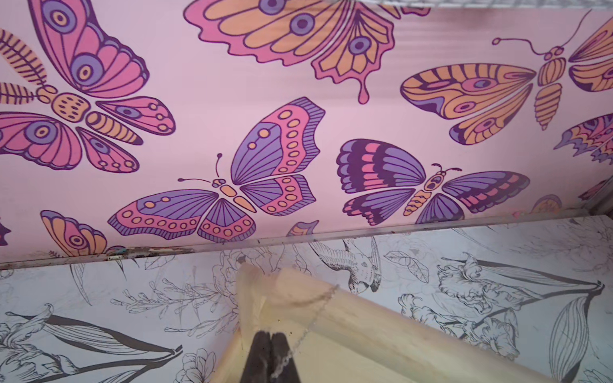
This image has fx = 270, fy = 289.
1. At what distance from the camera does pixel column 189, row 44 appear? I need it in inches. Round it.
10
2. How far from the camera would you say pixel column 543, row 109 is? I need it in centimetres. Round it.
44
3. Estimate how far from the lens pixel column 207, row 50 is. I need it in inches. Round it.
11
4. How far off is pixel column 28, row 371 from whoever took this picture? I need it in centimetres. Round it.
25
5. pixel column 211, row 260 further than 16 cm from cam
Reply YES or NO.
YES.
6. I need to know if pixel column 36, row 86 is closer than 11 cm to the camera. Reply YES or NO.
NO.
